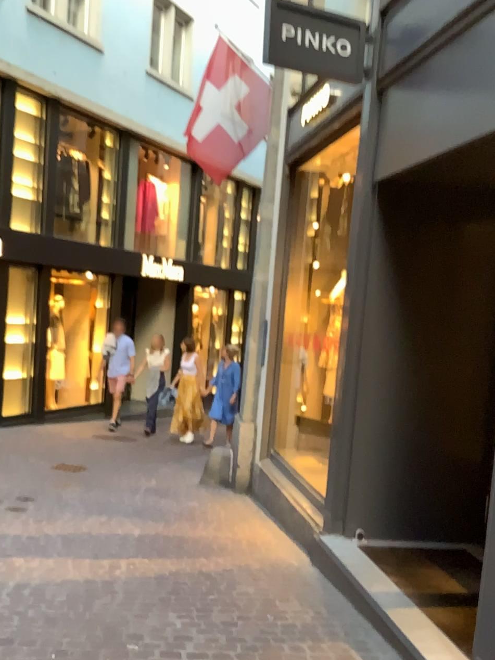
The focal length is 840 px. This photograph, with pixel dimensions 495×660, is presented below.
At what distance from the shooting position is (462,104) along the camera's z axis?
3.93 metres

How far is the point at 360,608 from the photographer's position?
434 cm

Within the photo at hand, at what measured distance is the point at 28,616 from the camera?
3899 millimetres

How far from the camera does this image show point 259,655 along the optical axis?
3.58 m

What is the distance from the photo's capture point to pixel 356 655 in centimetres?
368

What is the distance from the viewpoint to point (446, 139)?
163 inches

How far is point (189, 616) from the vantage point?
13.3 ft

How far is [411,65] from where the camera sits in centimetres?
465

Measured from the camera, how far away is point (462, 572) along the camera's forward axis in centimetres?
458
